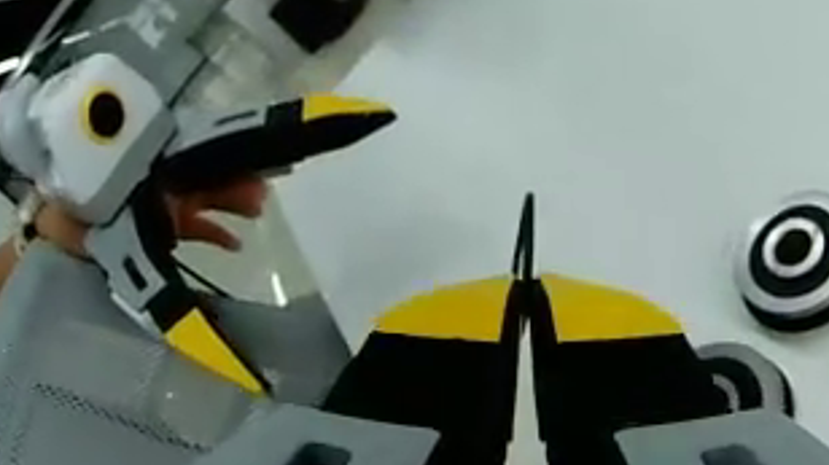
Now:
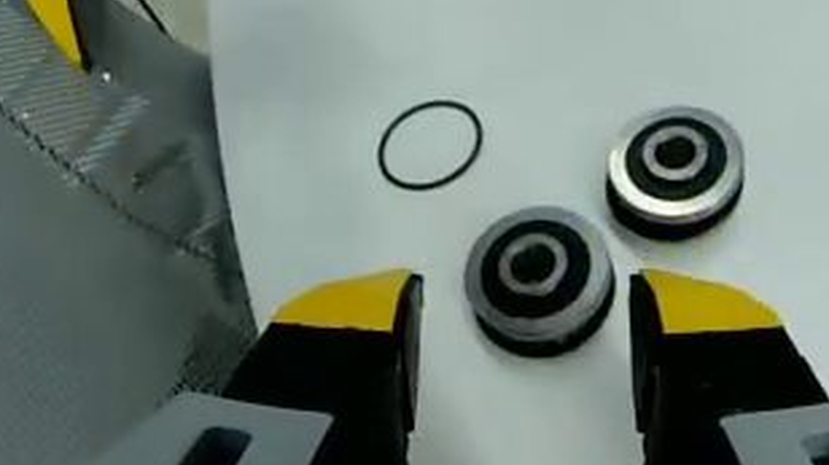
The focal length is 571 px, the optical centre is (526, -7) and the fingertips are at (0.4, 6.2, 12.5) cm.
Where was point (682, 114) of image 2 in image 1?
[784, 207]
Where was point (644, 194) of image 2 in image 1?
[782, 298]
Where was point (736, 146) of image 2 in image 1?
out of view
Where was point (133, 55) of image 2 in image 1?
[279, 344]
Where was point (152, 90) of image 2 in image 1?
[303, 361]
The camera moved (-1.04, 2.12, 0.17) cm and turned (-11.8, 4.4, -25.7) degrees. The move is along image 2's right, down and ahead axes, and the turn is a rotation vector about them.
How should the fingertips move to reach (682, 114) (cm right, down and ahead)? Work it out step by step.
Same point in image 1: (784, 207)
Lens distortion: too large to triangulate
Estimated depth ≈ 17.7 cm
Right of the camera ≈ 5.0 cm
Down from the camera ≈ 3.9 cm
From the fingertips = (right, down, depth) − fingertips = (5.0, 3.9, 17.7) − (0.4, 6.2, 12.5) = (4.6, -2.3, 5.2) cm
If I closed now, would that point be between the fingertips? no
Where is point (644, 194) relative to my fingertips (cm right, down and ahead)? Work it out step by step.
Same point in image 1: (782, 298)
Lens distortion: too large to triangulate
Estimated depth ≈ 15.6 cm
Right of the camera ≈ 3.4 cm
Down from the camera ≈ 5.8 cm
From the fingertips = (right, down, depth) − fingertips = (3.4, 5.8, 15.6) − (0.4, 6.2, 12.5) = (3.0, -0.4, 3.1) cm
If I closed now, would that point be between the fingertips? no
